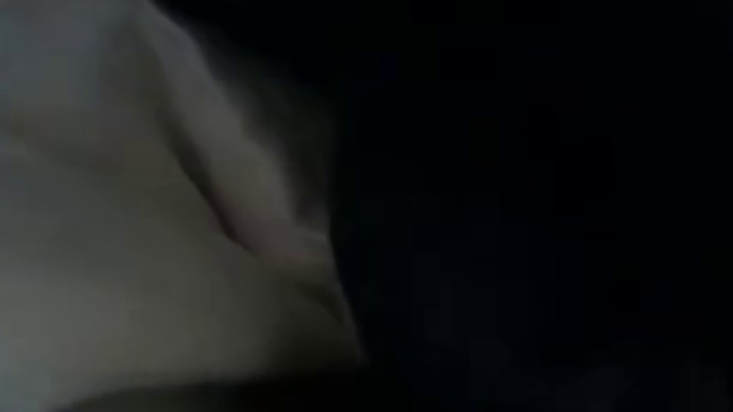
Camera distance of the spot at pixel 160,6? roughly 5.3 inches
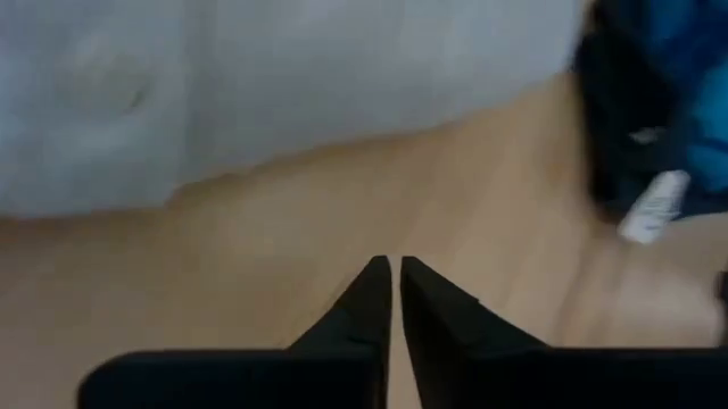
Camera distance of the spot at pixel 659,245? roughly 11.7 inches
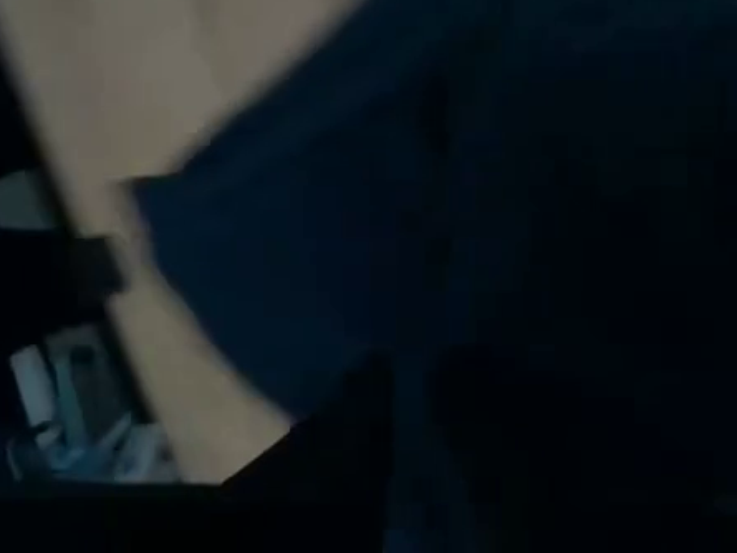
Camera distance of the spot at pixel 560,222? roughly 4.1 inches
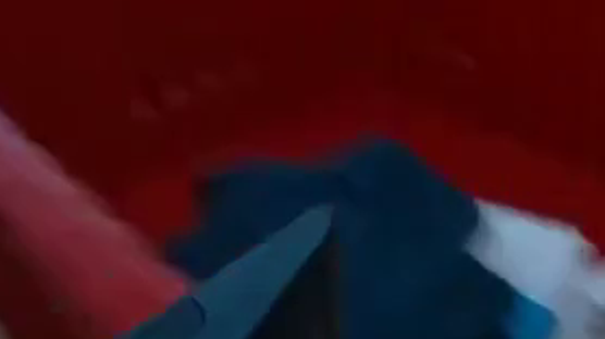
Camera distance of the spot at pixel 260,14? roughly 20.1 inches
